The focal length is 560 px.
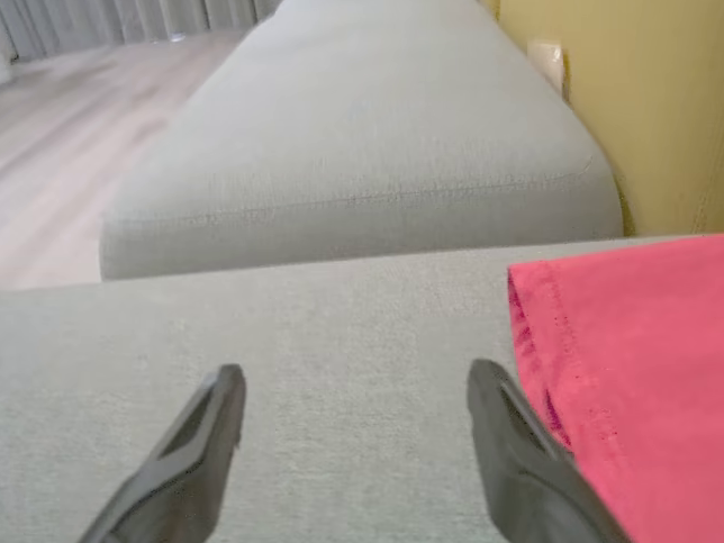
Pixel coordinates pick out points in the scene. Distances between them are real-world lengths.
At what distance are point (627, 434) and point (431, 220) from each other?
0.373 meters

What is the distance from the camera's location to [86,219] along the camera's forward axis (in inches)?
55.94

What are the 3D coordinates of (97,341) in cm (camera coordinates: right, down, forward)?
(-15.6, 4.1, 31.9)

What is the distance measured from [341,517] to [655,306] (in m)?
0.145

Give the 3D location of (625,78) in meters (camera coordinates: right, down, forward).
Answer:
(0.269, -0.197, 0.594)

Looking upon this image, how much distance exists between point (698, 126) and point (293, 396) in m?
0.418

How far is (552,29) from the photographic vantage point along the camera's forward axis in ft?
2.900

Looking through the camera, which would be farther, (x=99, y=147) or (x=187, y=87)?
(x=187, y=87)

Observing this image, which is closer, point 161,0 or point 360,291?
point 360,291

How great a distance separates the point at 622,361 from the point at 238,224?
42.3cm

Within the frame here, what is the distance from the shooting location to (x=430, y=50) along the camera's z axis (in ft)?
2.836

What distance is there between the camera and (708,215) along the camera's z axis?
0.489 m

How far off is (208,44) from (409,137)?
9.821 feet

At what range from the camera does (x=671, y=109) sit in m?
0.501

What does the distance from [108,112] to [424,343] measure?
2327mm

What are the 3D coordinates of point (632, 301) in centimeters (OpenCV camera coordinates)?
(10.7, 1.2, 22.1)

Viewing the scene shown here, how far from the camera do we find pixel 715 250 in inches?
8.80

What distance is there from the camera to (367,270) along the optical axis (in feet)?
1.229

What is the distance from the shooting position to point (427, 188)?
0.547 m

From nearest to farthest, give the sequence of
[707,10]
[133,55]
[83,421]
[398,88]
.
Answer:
[83,421] → [707,10] → [398,88] → [133,55]

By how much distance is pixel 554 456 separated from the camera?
3.14 inches

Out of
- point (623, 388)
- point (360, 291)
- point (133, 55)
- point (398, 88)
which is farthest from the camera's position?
point (133, 55)

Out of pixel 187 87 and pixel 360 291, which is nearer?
pixel 360 291
